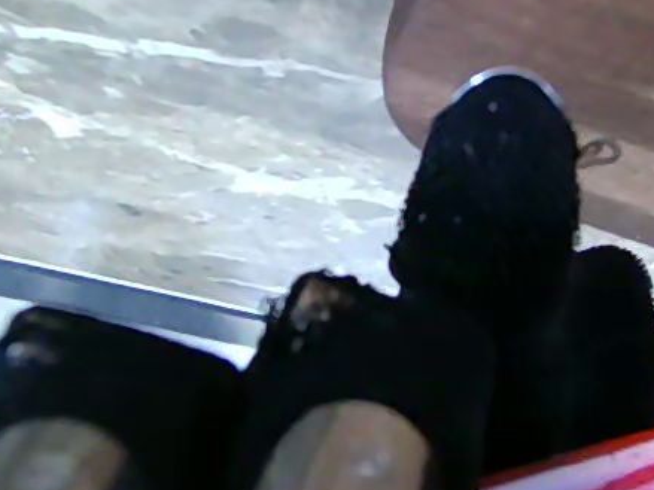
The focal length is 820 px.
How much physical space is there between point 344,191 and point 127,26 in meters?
0.08

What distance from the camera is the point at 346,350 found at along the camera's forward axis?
7.0cm

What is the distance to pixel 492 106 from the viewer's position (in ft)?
0.33

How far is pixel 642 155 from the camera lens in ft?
0.55

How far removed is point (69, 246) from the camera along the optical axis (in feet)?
1.11

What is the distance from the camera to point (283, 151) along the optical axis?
22.0 cm

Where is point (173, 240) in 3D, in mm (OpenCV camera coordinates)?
(-55, -2, 306)

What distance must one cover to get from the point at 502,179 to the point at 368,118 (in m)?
0.10

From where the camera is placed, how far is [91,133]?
23.1cm

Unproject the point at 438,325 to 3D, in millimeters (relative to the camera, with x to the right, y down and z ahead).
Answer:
(10, 7, 73)

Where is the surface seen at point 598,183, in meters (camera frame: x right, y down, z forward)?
(0.063, -0.014, 0.183)

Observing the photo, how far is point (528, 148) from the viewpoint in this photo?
0.325 ft

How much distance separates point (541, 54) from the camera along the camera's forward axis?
0.14m

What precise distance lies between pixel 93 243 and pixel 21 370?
268 mm

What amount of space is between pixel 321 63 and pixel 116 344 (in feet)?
0.38

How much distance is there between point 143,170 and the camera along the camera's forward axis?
24.9 cm

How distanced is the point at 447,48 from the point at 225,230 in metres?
0.16

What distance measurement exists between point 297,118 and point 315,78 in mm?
20
